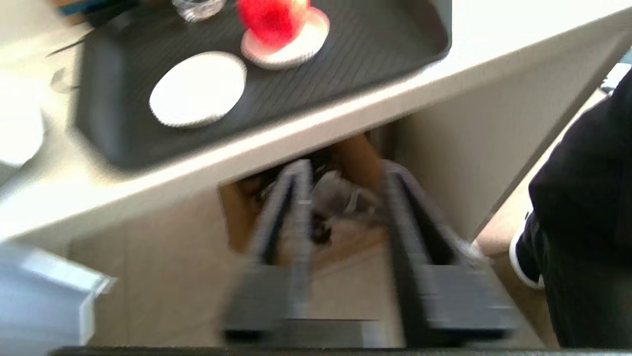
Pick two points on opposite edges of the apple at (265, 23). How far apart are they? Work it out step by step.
Real size ≈ 6.7 cm
Edges: (244, 23), (303, 23)
Size in pixels = 303 - 244 = 59 px
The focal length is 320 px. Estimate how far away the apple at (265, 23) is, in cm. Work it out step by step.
Distance from the camera = focal length * real size / size in pixels = 320 * 6.7 / 59 = 36.3 cm
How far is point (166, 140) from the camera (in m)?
0.348
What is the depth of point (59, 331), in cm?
30.1
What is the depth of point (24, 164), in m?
0.359
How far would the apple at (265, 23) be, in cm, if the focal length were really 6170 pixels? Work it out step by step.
Distance from the camera = focal length * real size / size in pixels = 6170 * 6.7 / 59 = 700.7 cm
